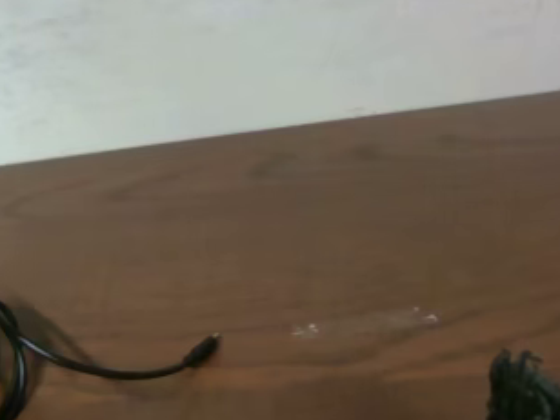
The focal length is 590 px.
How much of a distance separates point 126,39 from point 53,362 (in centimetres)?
34.2

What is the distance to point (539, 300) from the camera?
366 mm

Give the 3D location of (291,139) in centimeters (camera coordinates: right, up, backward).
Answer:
(0.9, 6.9, -59.3)

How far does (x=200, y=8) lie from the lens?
0.556 metres

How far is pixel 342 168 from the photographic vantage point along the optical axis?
529 millimetres

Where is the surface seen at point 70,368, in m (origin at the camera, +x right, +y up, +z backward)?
(-0.127, -0.096, -0.339)

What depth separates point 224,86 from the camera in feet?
1.955

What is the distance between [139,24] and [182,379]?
1.204 feet

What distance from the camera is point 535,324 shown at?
350 millimetres

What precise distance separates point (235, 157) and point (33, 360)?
287 millimetres

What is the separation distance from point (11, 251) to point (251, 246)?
20.0 centimetres

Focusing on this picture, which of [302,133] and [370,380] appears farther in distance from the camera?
[302,133]

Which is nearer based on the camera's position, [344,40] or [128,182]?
[128,182]

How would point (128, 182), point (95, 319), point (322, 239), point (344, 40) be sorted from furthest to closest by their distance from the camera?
point (344, 40), point (128, 182), point (322, 239), point (95, 319)

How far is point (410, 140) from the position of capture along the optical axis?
22.12 inches

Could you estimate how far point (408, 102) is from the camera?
62.0 cm

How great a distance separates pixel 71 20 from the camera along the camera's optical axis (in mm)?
549

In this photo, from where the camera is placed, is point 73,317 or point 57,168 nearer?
point 73,317

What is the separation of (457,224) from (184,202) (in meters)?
0.214

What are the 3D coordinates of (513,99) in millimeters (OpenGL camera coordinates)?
(220, 106, -617)

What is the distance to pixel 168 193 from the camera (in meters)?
0.519

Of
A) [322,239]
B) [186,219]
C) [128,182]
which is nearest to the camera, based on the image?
[322,239]

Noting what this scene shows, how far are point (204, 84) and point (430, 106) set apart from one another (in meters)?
0.225
